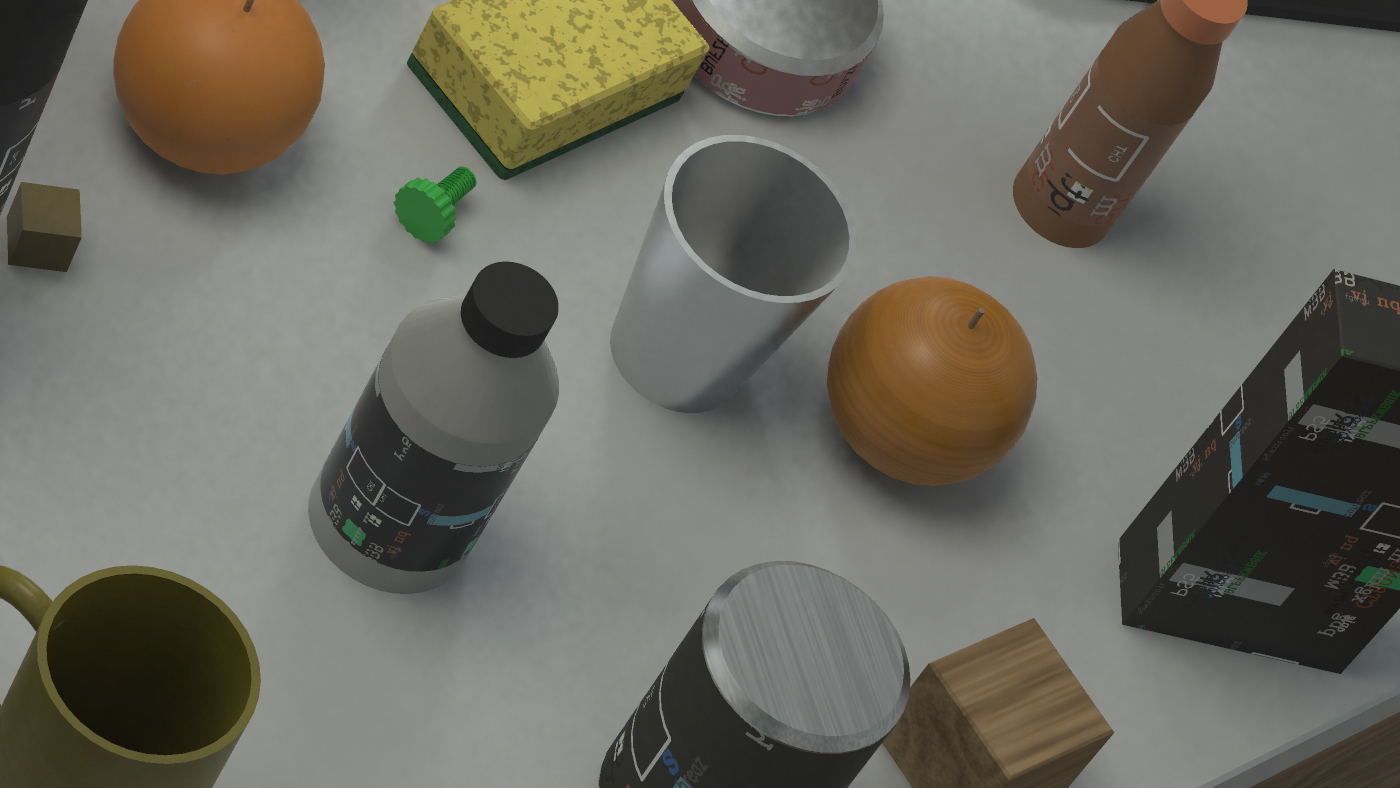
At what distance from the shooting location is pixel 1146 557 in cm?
170.8

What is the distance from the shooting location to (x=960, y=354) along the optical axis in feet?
5.474

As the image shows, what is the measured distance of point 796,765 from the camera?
59.20 inches

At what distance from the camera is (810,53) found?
177.8 cm

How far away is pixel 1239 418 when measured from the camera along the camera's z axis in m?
1.654

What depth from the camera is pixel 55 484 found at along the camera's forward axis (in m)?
1.579

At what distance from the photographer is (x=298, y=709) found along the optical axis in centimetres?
156.3

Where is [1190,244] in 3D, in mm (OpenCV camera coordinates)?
(197, -60, 1844)

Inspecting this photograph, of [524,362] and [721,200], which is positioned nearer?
[524,362]

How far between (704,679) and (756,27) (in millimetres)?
359

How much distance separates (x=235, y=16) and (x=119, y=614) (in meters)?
0.274

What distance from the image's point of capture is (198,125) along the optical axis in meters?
1.634

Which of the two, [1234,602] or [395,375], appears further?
[1234,602]

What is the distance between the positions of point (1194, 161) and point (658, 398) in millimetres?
298

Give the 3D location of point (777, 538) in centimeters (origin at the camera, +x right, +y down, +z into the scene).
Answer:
(2.8, 5.3, 168.1)

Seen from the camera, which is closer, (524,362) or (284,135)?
(524,362)

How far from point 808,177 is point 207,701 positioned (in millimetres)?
337
